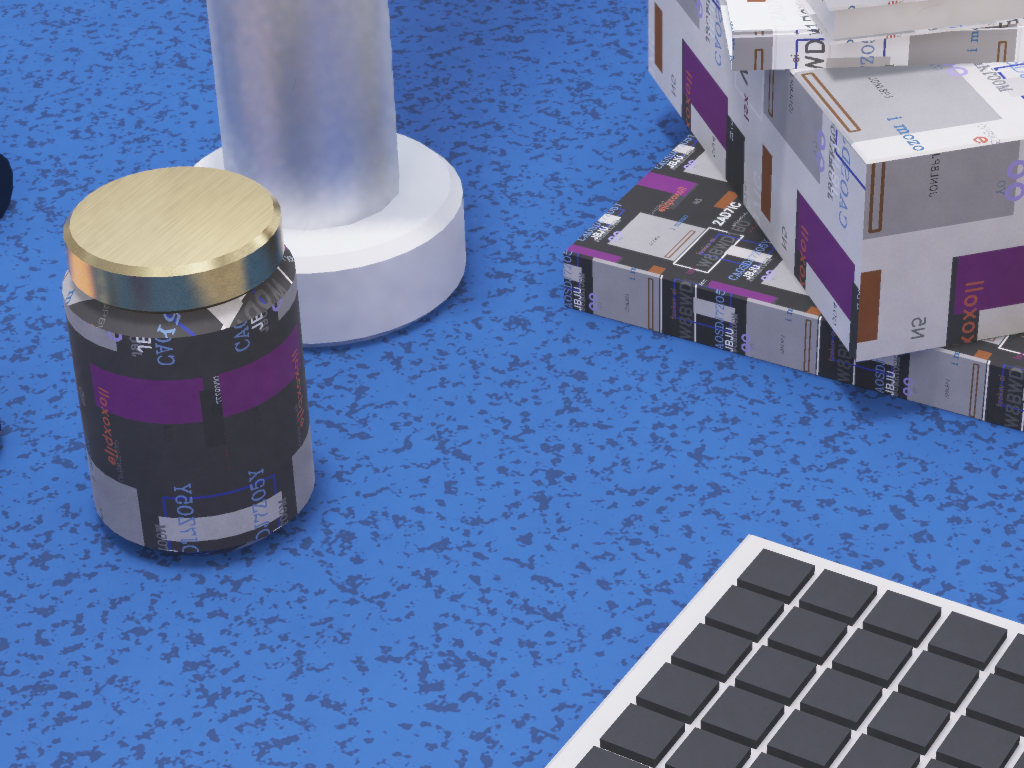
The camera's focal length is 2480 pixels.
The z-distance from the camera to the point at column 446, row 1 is 105.0cm.
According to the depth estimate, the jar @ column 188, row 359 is 68.7cm from the camera.
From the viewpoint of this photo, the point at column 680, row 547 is 72.8cm away.
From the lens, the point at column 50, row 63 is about 101.2cm away.
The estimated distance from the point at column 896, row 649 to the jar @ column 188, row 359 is 20.9cm.
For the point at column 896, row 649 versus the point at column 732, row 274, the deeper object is the point at column 732, row 274.
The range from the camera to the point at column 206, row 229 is 69.2cm.
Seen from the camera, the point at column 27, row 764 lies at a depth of 65.8cm.
